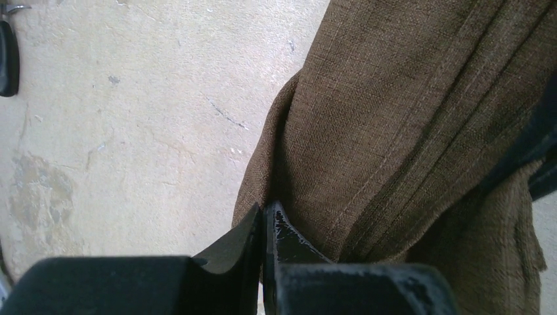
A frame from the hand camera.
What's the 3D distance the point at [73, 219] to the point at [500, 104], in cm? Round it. It comes to 31 centimeters.
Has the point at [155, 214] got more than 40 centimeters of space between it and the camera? no
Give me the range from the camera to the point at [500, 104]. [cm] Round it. Somewhere near 12 centimeters.
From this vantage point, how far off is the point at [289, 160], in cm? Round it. I'd estimate 15 centimeters.
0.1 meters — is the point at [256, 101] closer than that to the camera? no
